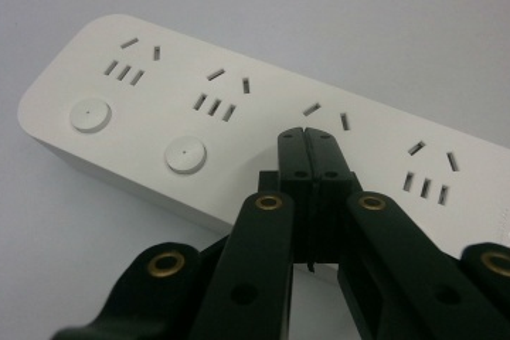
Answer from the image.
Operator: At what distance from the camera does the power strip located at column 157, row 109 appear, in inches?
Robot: The power strip located at column 157, row 109 sits about 4.8 in away.
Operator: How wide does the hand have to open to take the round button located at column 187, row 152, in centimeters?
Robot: About 1.4 cm, judging by the image.
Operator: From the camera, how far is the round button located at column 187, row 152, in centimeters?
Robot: 11.3 cm, roughly.
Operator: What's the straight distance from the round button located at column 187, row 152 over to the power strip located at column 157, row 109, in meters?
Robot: Close to 0.024 m.
